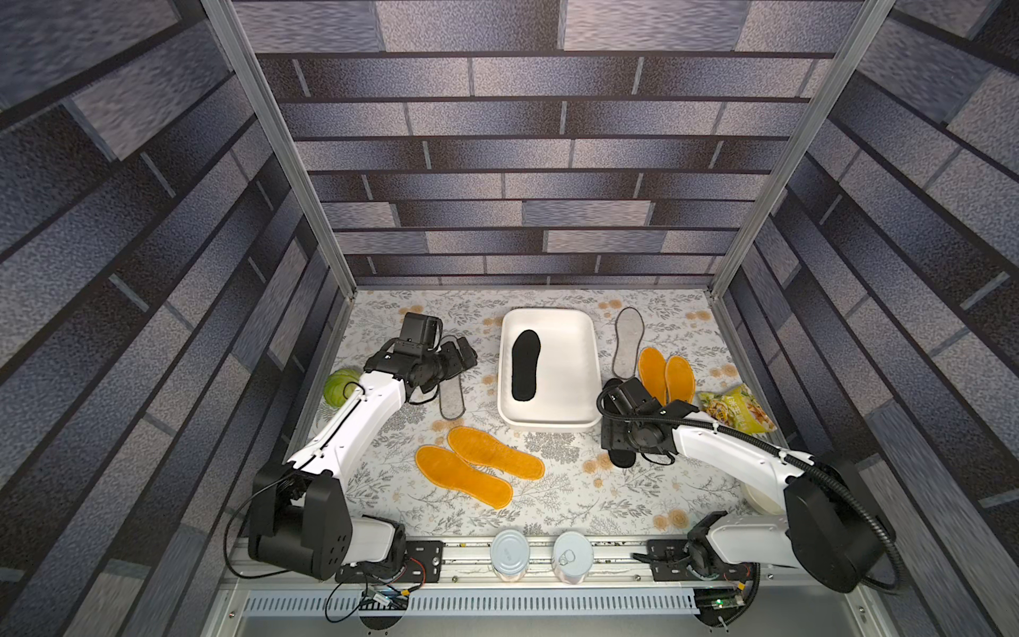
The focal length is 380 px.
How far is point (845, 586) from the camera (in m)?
0.418
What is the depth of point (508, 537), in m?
0.734
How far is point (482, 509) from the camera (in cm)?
82.1
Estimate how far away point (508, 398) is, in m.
0.987
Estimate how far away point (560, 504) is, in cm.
82.9
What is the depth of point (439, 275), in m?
1.238
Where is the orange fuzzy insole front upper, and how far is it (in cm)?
(473, 446), 90.1 cm
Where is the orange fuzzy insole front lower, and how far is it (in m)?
(440, 466), 0.872 m
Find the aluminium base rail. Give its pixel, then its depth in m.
(668, 582), 0.736 m
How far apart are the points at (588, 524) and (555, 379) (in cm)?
34.7
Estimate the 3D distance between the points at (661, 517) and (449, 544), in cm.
44.5
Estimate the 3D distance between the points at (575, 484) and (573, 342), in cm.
38.9
